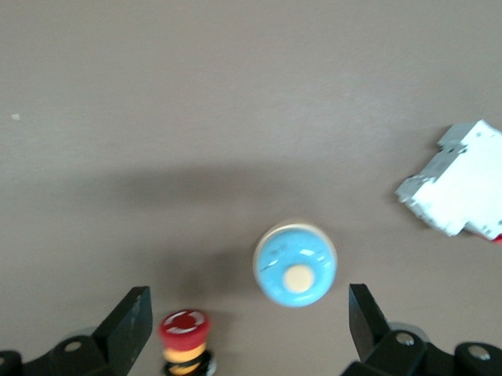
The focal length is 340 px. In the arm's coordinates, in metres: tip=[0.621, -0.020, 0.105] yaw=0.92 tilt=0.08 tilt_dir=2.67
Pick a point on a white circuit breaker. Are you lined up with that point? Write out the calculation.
White circuit breaker: pixel (465, 181)
Spot straight below the gripper: (259, 236)
Offset right in the image ≈ 0.149 m
Offset up in the image ≈ 0.045 m
Image right, in the arm's axes = (cos(yaw), sin(yaw)) = (cos(0.92), sin(0.92)) = (0.606, 0.796)
Image up, in the arm's axes = (-sin(yaw), cos(yaw)) = (-0.796, 0.606)
Move = offset right × image right + offset up × image up = 0.149 × (0.606, 0.796) + 0.045 × (-0.796, 0.606) = (0.054, 0.146) m
Goal = tip + move = (0.621, -0.020) + (0.054, 0.146) = (0.675, 0.126) m
Distance to move = √(0.054² + 0.146²) = 0.156 m
Lined up (within 0.02 m)? 0.156 ≥ 0.02, so no
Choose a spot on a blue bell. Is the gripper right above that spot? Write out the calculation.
Blue bell: pixel (294, 266)
Spot straight below the gripper: (259, 236)
Offset right in the image ≈ 0.026 m
Offset up in the image ≈ -0.011 m
Image right, in the arm's axes = (cos(yaw), sin(yaw)) = (cos(0.92), sin(0.92)) = (0.606, 0.796)
Image up, in the arm's axes = (-sin(yaw), cos(yaw)) = (-0.796, 0.606)
Move = offset right × image right + offset up × image up = 0.026 × (0.606, 0.796) + (-0.011) × (-0.796, 0.606) = (0.025, 0.014) m
Goal = tip + move = (0.621, -0.020) + (0.025, 0.014) = (0.646, -0.006) m
Distance to move = √(0.025² + 0.014²) = 0.029 m
Lined up (within 0.02 m)? 0.029 ≥ 0.02, so no
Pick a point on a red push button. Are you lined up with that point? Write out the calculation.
Red push button: pixel (184, 328)
Spot straight below the gripper: (259, 236)
Offset right in the image ≈ -0.057 m
Offset up in the image ≈ -0.064 m
Image right, in the arm's axes = (cos(yaw), sin(yaw)) = (cos(0.92), sin(0.92)) = (0.606, 0.796)
Image up, in the arm's axes = (-sin(yaw), cos(yaw)) = (-0.796, 0.606)
Move = offset right × image right + offset up × image up = -0.057 × (0.606, 0.796) + (-0.064) × (-0.796, 0.606) = (0.016, -0.084) m
Goal = tip + move = (0.621, -0.020) + (0.016, -0.084) = (0.637, -0.104) m
Distance to move = √(0.016² + (-0.084)²) = 0.086 m
Lined up (within 0.02 m)? 0.086 ≥ 0.02, so no
